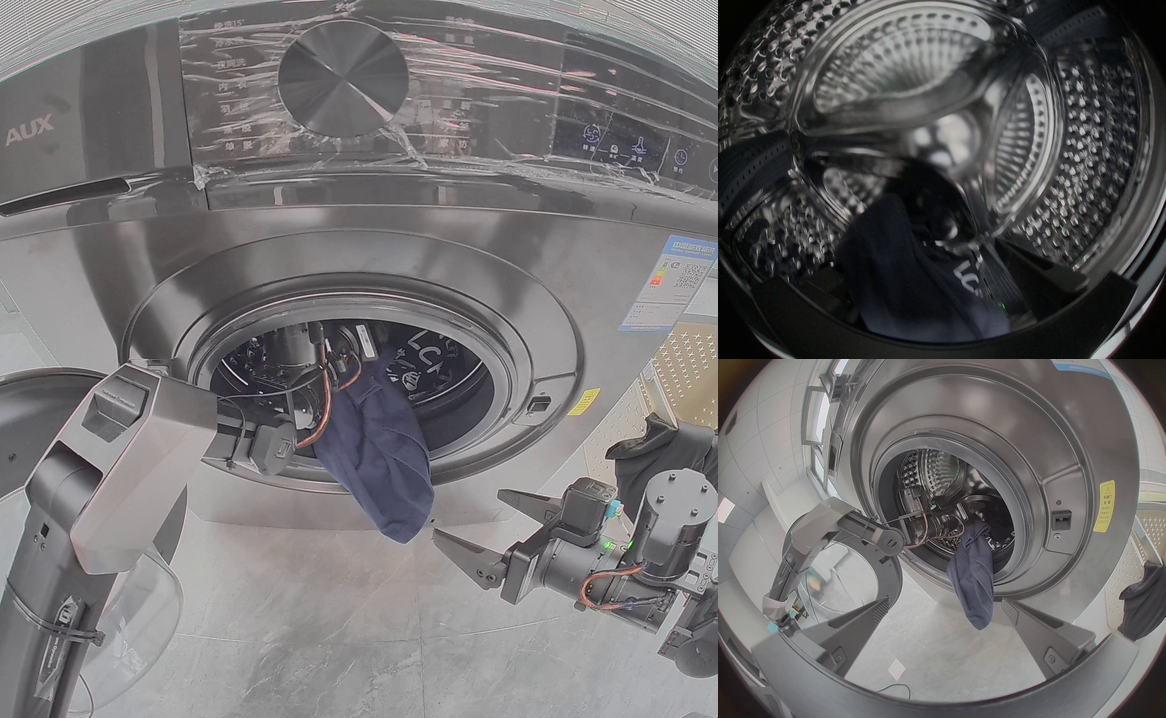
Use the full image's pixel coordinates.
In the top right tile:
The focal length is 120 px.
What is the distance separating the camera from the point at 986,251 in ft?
0.707

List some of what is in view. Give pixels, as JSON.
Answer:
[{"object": "perforated steel drum", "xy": [1092, 140]}]
